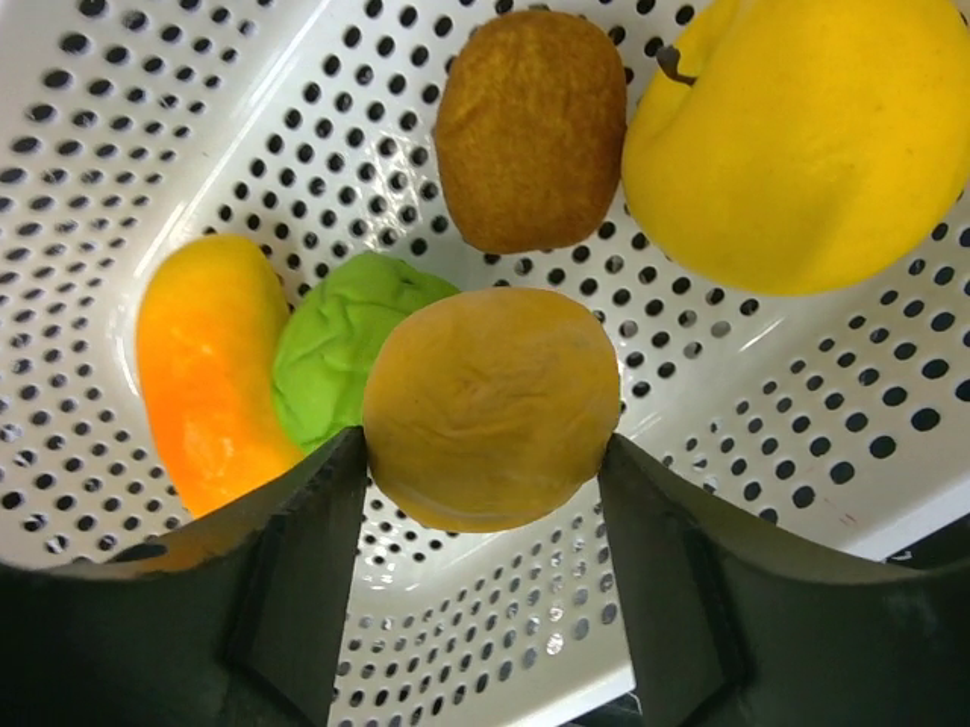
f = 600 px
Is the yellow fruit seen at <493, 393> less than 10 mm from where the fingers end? no
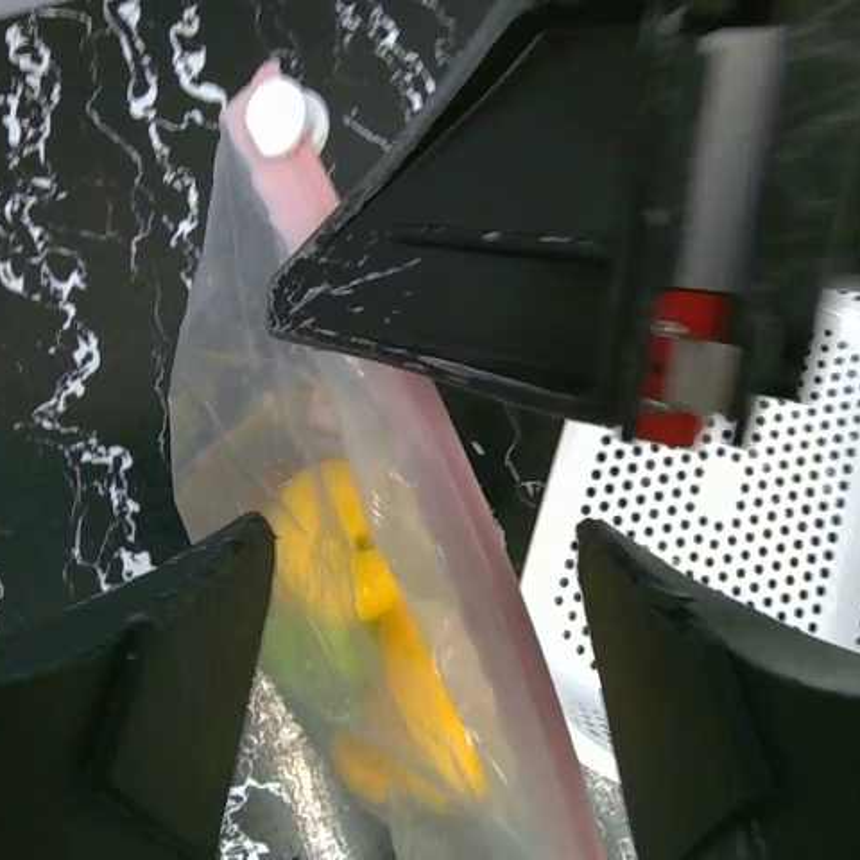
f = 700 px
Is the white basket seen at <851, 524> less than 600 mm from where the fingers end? yes
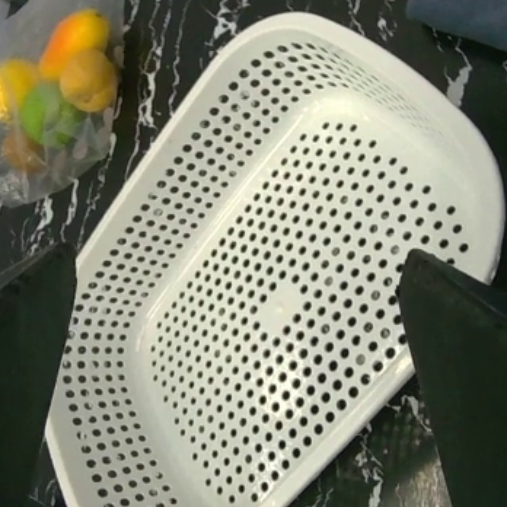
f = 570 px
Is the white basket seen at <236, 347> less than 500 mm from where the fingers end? yes
